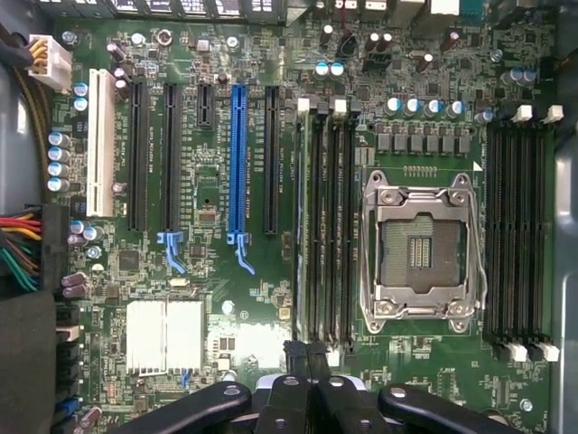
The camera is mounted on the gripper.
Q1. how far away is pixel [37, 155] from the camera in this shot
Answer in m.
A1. Around 0.213 meters.

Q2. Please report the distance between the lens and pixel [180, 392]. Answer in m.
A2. 0.222 meters, roughly.

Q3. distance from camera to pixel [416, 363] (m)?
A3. That's 0.229 meters.

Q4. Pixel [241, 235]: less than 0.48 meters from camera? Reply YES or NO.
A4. YES.

